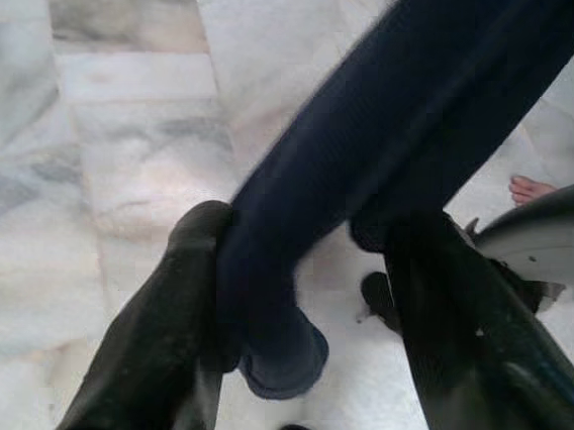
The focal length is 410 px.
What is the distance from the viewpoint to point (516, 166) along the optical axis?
87.1 centimetres

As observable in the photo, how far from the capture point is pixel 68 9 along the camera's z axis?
2.809ft

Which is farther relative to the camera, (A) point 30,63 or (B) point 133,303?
(A) point 30,63

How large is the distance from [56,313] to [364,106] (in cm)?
72.3

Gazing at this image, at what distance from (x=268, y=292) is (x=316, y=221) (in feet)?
0.052

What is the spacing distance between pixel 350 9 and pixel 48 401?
3.183 feet

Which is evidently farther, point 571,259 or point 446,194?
point 571,259

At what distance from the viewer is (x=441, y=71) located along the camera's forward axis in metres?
0.068

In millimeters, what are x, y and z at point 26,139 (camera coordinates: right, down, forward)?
(-486, -141, 748)

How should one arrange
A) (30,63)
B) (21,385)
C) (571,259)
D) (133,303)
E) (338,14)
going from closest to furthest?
1. (133,303)
2. (571,259)
3. (21,385)
4. (30,63)
5. (338,14)

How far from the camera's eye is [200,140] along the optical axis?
2.576 ft

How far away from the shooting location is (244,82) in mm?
842

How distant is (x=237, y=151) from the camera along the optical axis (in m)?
0.786

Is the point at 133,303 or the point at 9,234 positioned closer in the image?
the point at 133,303

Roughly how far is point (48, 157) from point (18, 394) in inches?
15.75

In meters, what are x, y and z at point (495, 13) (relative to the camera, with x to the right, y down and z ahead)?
(0.034, -0.033, 0.066)

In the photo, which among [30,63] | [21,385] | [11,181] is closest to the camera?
[21,385]

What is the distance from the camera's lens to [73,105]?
2.565 ft

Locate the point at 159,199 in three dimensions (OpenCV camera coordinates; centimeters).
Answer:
(-23.1, -2.8, 73.5)

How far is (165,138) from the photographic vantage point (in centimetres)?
77.8

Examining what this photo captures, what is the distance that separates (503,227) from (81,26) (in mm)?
892

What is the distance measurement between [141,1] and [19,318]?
2.257 feet

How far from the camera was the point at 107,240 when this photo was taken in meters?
0.700
